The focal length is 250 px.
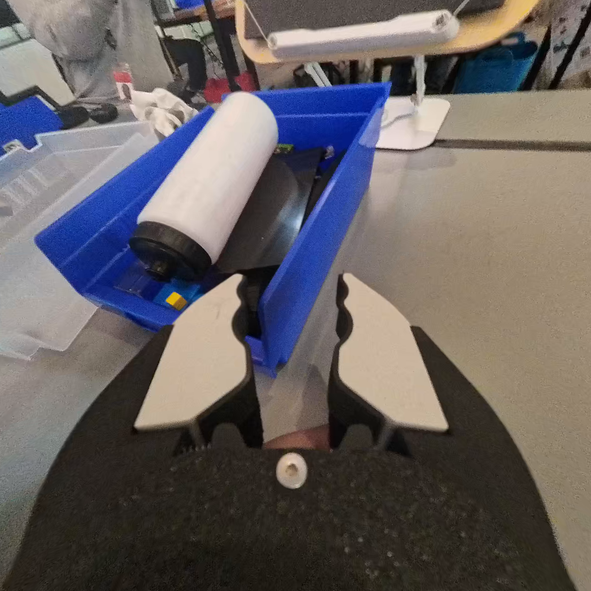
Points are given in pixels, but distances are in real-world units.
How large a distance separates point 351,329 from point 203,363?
50 millimetres

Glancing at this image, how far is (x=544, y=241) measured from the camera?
0.767 feet

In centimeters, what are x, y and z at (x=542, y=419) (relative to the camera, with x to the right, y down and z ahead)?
(15.4, 7.7, 15.9)

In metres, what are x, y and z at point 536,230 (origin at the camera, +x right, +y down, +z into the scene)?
(0.230, -0.063, 0.242)

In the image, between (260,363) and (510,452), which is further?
(260,363)

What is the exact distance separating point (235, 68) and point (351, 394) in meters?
3.412

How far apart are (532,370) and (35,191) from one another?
2.034ft

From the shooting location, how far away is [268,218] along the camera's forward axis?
9.62 inches

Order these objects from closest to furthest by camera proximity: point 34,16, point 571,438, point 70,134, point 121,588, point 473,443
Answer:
point 121,588
point 473,443
point 571,438
point 70,134
point 34,16

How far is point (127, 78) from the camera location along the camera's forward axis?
3.205 ft

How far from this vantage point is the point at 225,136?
0.242 metres

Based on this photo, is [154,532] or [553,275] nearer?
[154,532]

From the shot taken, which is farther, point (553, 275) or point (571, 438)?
point (553, 275)

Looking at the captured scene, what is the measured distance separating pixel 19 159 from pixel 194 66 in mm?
2876

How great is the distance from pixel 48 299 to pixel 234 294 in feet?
0.826

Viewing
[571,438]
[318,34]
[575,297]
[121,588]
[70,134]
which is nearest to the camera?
[121,588]

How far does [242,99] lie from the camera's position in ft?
0.869

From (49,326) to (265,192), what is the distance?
255mm

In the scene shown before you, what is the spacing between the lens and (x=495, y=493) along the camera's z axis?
0.163 feet

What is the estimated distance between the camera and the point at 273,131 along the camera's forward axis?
28.5 cm

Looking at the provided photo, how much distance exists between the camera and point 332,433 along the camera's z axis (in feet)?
0.568

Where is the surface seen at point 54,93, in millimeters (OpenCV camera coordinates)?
(-3620, -3028, 3778)

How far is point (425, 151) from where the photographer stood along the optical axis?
0.353 meters
